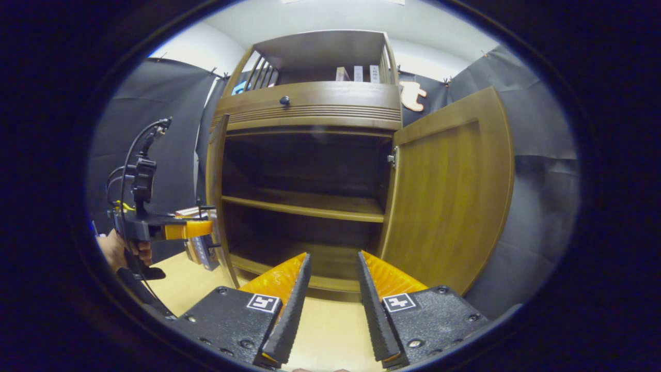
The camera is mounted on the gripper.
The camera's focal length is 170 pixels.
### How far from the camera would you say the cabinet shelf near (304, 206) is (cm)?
About 45.4 centimetres from the camera.

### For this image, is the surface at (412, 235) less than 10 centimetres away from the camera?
No.

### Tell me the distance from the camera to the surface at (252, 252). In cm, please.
Estimated at 57.5 centimetres.

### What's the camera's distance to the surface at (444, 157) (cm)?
It's about 16.8 centimetres away.

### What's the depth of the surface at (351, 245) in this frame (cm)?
Roughly 79.3 centimetres.

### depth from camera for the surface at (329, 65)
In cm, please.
That's 62.9 centimetres.

